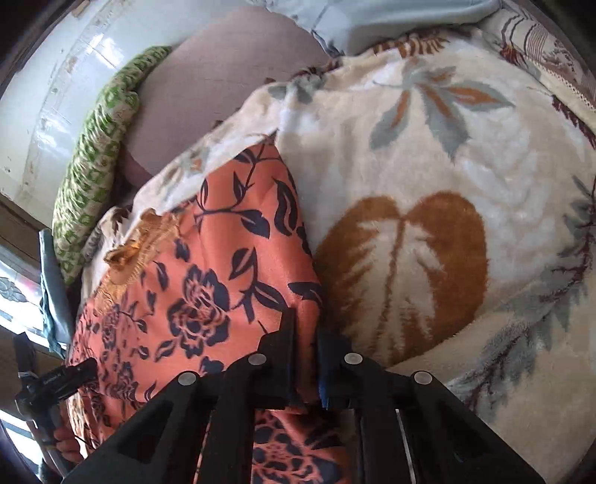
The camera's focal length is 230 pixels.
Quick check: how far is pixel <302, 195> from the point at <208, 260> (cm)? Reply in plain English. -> roughly 8.2 cm
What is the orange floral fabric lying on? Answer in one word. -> Blanket
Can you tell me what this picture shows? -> A black gripper is at an orange cloth with dark flowers, lying on a cream, leaf-patterned blanket with pillows behind it.
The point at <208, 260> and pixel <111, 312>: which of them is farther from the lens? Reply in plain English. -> Pixel <111, 312> is deeper.
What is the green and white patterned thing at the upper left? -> A pillow
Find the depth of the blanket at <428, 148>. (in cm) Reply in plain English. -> Close to 13.3 cm.
